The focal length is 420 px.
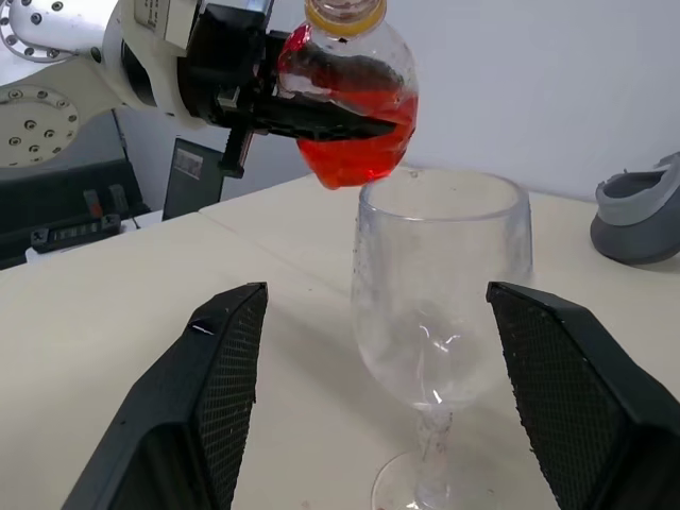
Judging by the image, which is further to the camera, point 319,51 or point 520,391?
point 319,51

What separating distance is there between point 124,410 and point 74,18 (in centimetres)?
23.9

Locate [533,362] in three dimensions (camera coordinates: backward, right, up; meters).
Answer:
(-0.082, 0.039, -0.021)

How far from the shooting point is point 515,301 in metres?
0.09

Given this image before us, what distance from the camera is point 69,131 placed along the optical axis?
0.25 metres

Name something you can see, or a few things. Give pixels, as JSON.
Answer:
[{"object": "bright red drink", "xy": [357, 148]}]

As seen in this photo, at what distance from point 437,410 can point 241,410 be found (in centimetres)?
12.1

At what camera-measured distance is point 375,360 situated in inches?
6.85

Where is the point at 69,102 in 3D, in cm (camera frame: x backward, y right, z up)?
(-23.9, -15.3, 8.9)

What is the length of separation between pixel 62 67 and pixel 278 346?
0.25 metres

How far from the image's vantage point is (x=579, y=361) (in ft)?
0.22

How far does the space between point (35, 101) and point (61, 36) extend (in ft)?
0.12

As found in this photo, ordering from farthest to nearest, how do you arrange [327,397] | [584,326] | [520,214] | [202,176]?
[202,176]
[327,397]
[520,214]
[584,326]

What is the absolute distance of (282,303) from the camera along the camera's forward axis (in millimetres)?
428

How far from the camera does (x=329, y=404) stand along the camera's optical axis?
0.30 m

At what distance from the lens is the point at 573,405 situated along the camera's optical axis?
0.224 feet

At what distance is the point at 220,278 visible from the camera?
1.601 ft

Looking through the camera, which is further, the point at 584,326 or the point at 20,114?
the point at 20,114
